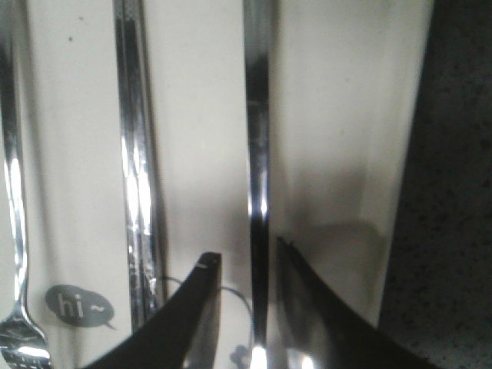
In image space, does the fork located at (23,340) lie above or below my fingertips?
Below.
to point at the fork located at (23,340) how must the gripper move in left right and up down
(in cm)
Left 9.1 centimeters / down 4.5 centimeters.
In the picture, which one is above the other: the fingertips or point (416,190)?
Point (416,190).
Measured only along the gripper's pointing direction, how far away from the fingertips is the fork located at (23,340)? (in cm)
About 2.1 centimeters.
